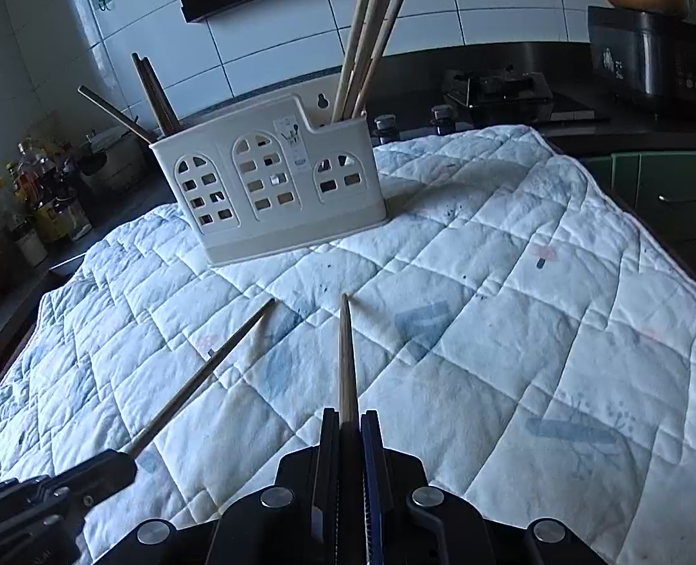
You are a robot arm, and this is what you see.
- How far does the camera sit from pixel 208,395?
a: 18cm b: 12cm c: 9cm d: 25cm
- d
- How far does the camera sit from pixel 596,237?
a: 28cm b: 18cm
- a
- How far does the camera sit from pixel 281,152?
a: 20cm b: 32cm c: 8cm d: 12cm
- b
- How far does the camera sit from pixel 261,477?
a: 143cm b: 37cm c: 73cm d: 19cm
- d
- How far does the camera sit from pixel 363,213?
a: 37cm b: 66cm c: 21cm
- a
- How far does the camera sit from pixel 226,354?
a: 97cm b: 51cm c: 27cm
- c
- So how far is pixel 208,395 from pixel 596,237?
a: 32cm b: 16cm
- a
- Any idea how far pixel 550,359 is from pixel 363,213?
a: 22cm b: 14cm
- a
